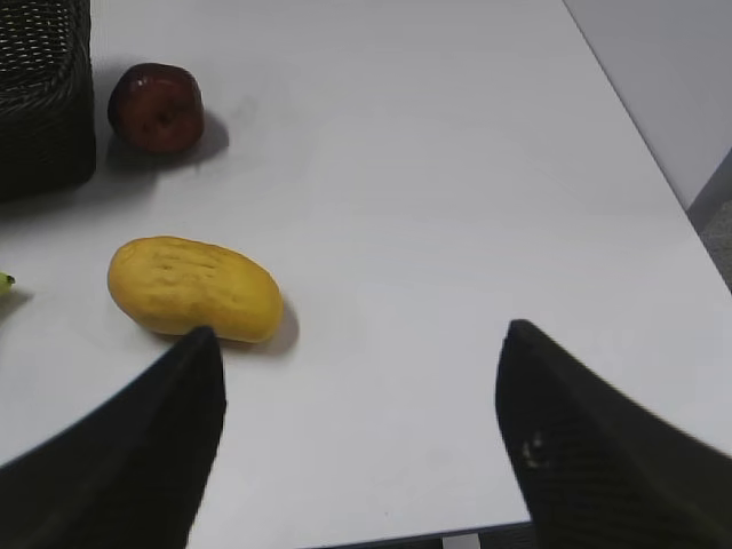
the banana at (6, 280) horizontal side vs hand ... Left.
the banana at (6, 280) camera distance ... 373 mm.
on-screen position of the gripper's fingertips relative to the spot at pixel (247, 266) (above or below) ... Below.
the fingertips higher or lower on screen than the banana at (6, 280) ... Lower.
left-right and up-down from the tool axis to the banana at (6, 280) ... 231 mm left; 98 mm down.
